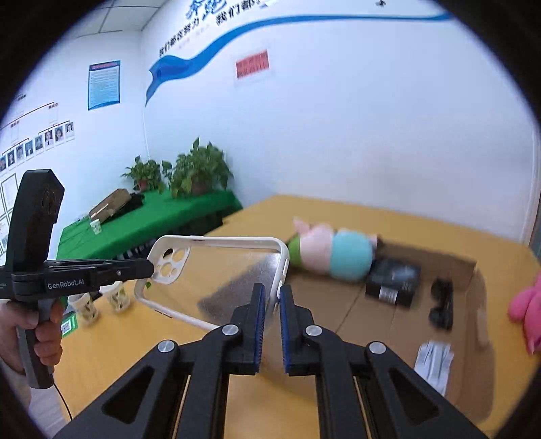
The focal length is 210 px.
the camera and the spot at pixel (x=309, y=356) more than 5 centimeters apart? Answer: Yes.
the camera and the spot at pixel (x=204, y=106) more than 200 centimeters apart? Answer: No.
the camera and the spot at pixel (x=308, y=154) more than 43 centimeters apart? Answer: Yes.
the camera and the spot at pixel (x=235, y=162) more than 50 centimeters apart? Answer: Yes.
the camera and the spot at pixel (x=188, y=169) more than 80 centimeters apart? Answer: Yes.
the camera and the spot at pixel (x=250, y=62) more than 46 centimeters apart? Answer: Yes.
